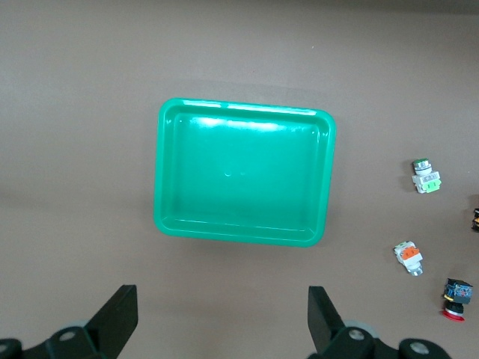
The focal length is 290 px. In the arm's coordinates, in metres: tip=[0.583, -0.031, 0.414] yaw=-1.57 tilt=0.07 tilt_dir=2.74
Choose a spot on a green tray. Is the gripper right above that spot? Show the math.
Green tray: at (243, 168)
Going straight down, the gripper lands at: (242, 182)
Error right in the picture: about 0.003 m
Error up in the picture: about 0.029 m
Picture right, in the arm's axes = (cos(yaw), sin(yaw)) = (cos(-1.57), sin(-1.57)) = (0.001, -1.000)
Picture up, in the arm's axes = (-sin(yaw), cos(yaw)) = (1.000, 0.001)
Move = error right * picture right + error up * picture up = 0.003 * (0.001, -1.000) + 0.029 * (1.000, 0.001) = (0.029, -0.003) m
New position = tip + move = (0.583, -0.031) + (0.029, -0.003) = (0.612, -0.034) m
Distance to move = sqrt(0.029^2 + (-0.003)^2) = 0.029 m
Lined up (within 0.02 m)? 0.029 >= 0.02, so no
